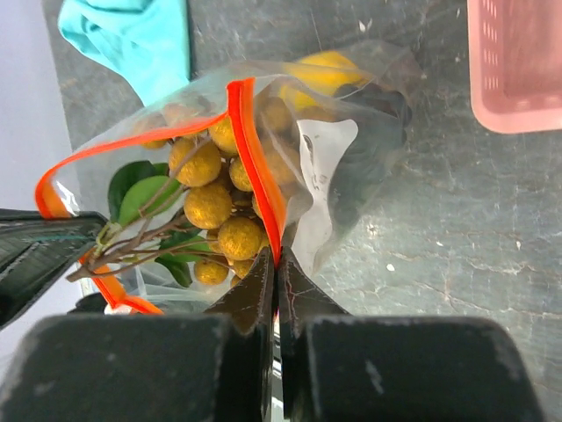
the bag at [215, 175] less than 0.09m from the end effector fingertips
=> Yes.
How far forward must the end effector still travel before its fingertips draw level with the pink basket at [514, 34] in metres?
=> 0.162m.
How far to the side of the end effector does the pink basket lie in metres?
=> Right 0.164m.
